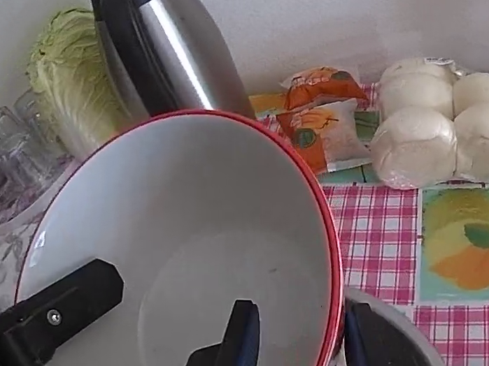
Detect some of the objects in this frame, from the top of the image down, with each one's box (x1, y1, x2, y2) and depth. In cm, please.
- green cabbage: [26, 8, 127, 159]; 41.3 cm
- orange snack packet: [283, 66, 367, 111]; 47.1 cm
- drinking glass: [13, 89, 65, 156]; 57.5 cm
- orange snack packet: [276, 98, 369, 173]; 41.3 cm

